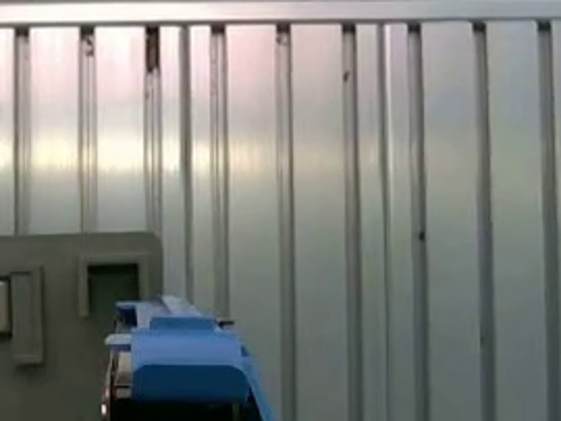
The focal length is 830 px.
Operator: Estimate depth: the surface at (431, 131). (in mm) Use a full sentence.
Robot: From the lens, the surface at (431, 131) is about 529 mm away.
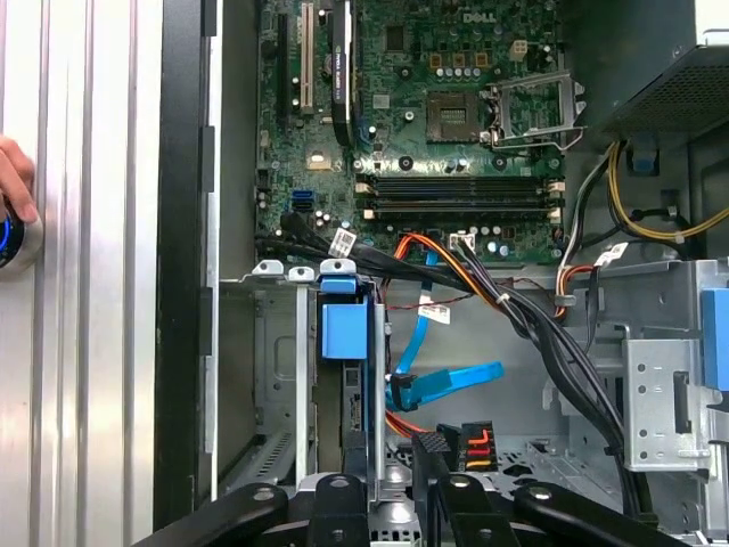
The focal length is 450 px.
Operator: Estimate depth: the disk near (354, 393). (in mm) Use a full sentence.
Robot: From the lens, the disk near (354, 393) is about 221 mm away.
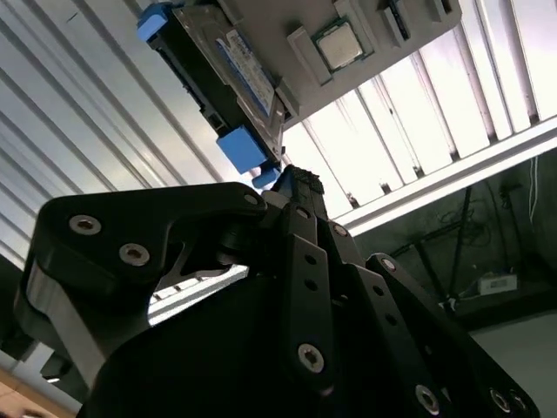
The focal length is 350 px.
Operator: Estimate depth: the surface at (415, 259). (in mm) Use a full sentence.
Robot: From the lens, the surface at (415, 259) is about 1477 mm away.
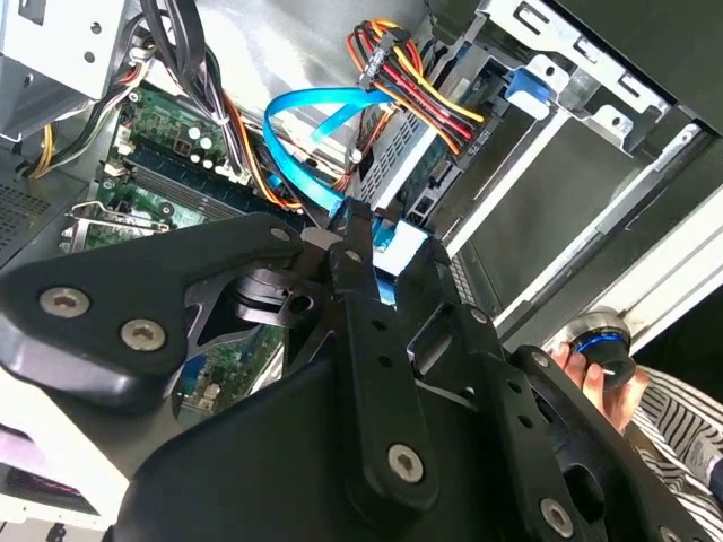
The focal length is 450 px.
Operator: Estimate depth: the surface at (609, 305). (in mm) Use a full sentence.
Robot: From the lens, the surface at (609, 305) is about 445 mm away.
